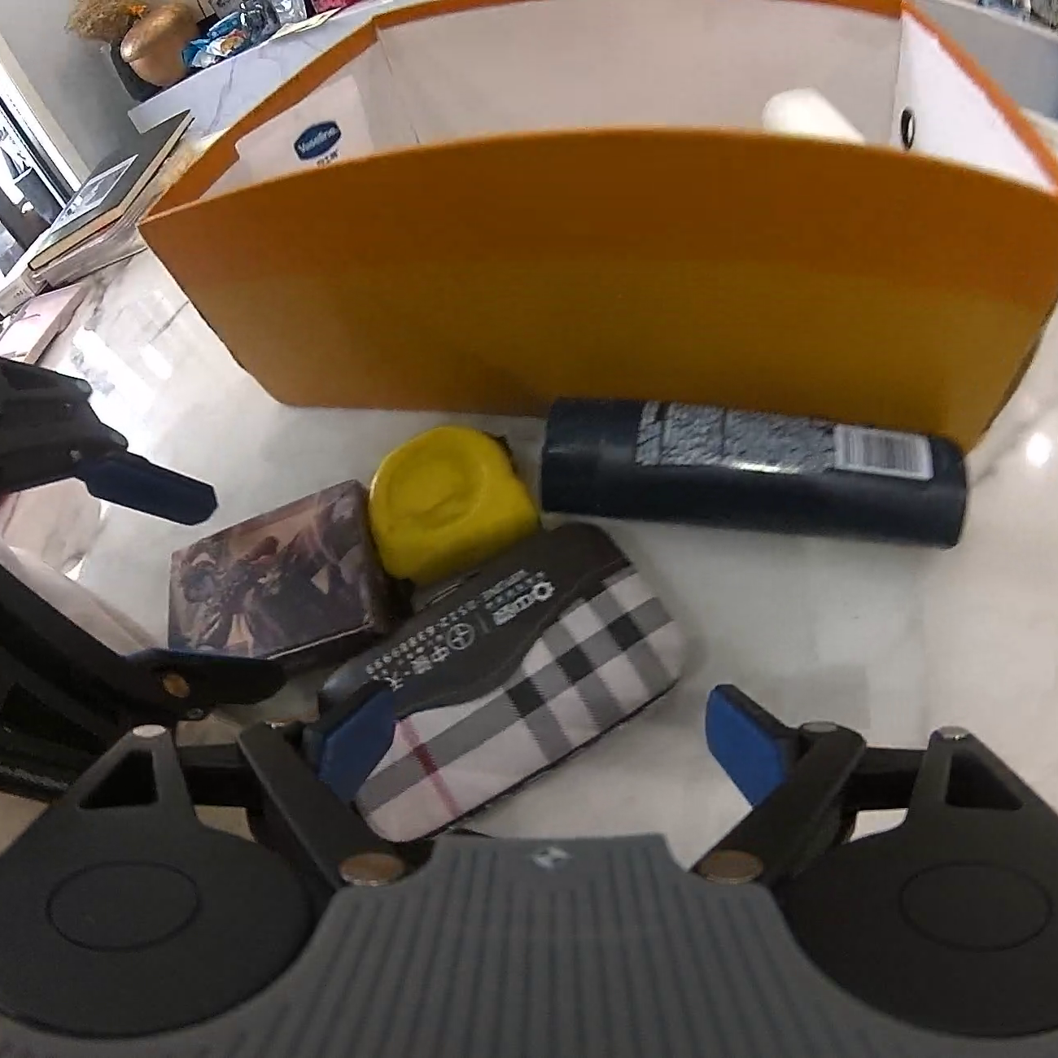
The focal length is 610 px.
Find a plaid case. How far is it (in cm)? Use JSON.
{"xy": [614, 652], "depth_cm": 15.1}
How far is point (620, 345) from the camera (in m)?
0.162
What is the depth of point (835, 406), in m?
0.161
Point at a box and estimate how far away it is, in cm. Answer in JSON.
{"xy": [560, 200], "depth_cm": 12.2}
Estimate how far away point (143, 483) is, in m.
0.156
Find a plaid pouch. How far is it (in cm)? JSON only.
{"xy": [555, 644], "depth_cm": 15.2}
